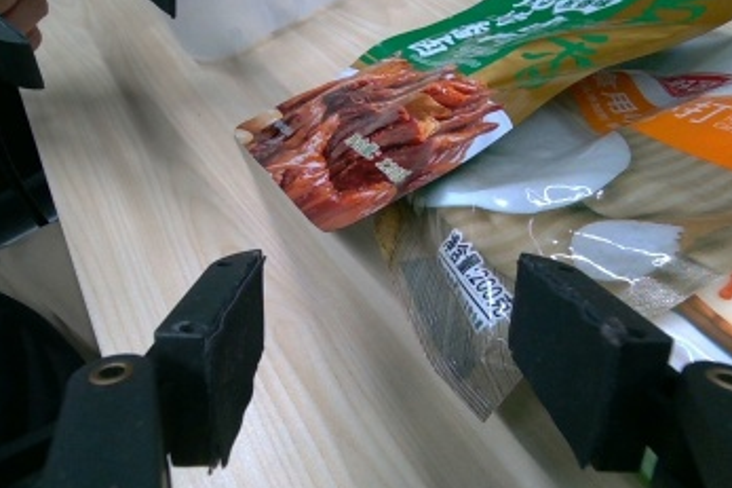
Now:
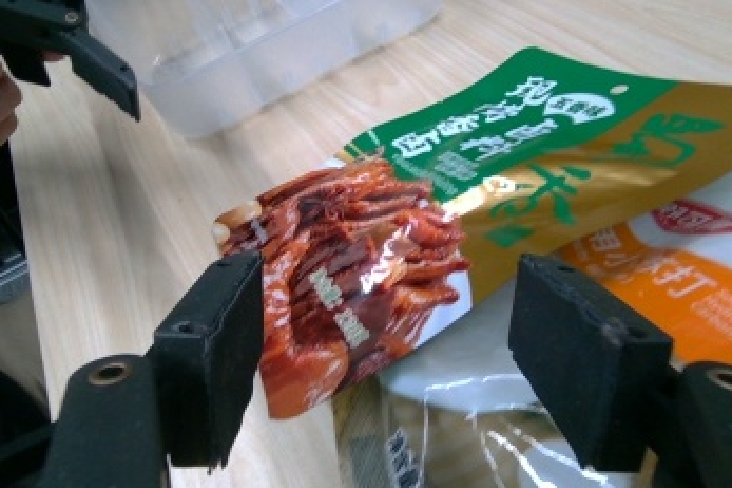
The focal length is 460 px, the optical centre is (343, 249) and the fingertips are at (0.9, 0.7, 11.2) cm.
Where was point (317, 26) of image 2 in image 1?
out of view
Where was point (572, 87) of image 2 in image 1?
out of view
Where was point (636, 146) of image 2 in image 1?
[648, 17]
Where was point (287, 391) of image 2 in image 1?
[338, 218]
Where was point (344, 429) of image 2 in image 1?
[393, 256]
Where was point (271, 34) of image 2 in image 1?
out of view
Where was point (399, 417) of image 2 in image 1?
[452, 222]
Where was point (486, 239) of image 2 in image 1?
[515, 88]
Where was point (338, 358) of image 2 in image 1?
[384, 191]
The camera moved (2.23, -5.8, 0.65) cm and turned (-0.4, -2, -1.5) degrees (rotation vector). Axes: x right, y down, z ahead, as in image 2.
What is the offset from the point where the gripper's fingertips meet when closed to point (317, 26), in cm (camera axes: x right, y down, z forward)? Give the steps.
In image 1: out of view, so can't triangulate
Estimated depth ≈ 28.6 cm
Right of the camera = (x - centre x) · depth / focal length = (317 - 343) · 28.6 / 460 = -1.6 cm
Down from the camera = (y - centre y) · depth / focal length = (26 - 249) · 28.6 / 460 = -13.9 cm
From the fingertips = (right, down, depth) - fingertips = (-1.6, -13.9, 28.6) - (0.9, 0.7, 11.2) = (-2.5, -14.6, 17.4) cm
Would the fingertips close on that exact spot? no
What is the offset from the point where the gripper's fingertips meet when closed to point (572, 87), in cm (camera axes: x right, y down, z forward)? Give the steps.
In image 1: out of view, so can't triangulate
Estimated depth ≈ 24.9 cm
Right of the camera = (x - centre x) · depth / focal length = (572 - 343) · 24.9 / 460 = 12.4 cm
Down from the camera = (y - centre y) · depth / focal length = (87 - 249) · 24.9 / 460 = -8.8 cm
From the fingertips = (right, down, depth) - fingertips = (12.4, -8.8, 24.9) - (0.9, 0.7, 11.2) = (11.5, -9.5, 13.7) cm
Would the fingertips close on that exact spot? no
